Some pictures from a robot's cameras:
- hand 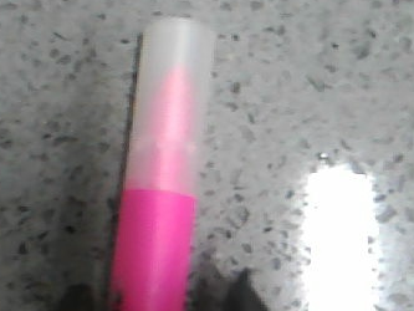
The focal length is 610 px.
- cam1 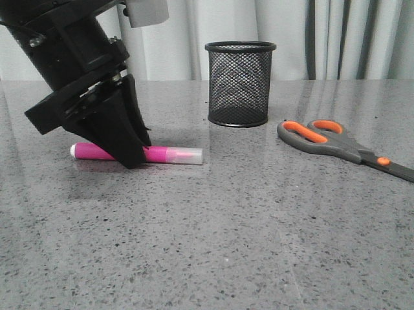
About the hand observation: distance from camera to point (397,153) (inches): 5.1
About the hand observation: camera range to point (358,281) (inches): 5.0
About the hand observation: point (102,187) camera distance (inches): 5.0
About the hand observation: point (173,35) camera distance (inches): 4.9
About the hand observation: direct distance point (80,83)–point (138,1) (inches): 0.9
